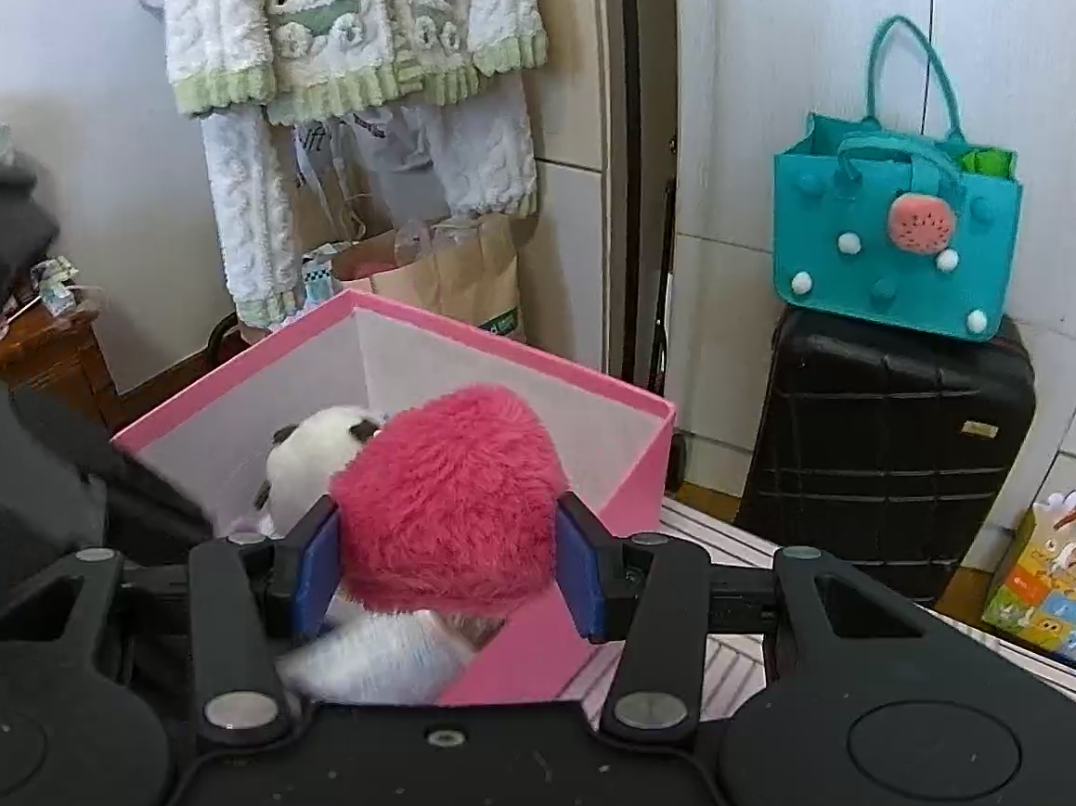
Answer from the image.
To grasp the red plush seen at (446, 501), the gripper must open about 4.6 centimeters.
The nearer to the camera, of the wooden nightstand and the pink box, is the pink box.
